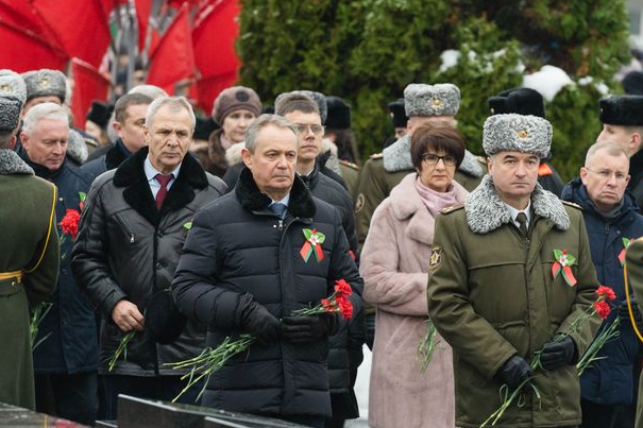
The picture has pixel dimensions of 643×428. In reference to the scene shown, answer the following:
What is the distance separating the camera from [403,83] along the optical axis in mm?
23772

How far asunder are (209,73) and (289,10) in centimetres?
1259

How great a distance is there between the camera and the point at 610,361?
54.2 ft

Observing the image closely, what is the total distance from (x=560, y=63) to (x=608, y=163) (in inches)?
290

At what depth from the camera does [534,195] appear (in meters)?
14.4

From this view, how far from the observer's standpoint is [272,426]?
1035 cm

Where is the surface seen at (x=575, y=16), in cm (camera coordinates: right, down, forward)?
(168, -131, 2384)

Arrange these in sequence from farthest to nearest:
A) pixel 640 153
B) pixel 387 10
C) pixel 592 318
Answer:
pixel 387 10
pixel 640 153
pixel 592 318

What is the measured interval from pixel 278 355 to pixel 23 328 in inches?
70.9

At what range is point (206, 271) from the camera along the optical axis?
14.5m

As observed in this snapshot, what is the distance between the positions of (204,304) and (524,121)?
1458 mm

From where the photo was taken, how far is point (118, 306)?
15.7 metres

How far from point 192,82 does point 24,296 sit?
20.1 m

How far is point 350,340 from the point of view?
54.5 ft

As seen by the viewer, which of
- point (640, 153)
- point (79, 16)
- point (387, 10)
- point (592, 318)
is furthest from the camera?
point (79, 16)

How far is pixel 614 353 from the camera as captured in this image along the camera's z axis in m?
16.6

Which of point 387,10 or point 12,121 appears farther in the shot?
point 387,10

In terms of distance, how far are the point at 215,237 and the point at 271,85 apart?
10709 mm

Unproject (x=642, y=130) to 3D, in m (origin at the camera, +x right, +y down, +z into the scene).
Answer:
(1.67, -0.44, 18.74)

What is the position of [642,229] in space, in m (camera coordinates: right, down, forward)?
(1.52, 0.08, 17.07)

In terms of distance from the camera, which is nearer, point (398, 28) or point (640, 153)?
point (640, 153)

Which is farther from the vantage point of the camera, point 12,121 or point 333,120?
point 333,120

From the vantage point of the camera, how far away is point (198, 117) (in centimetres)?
2421
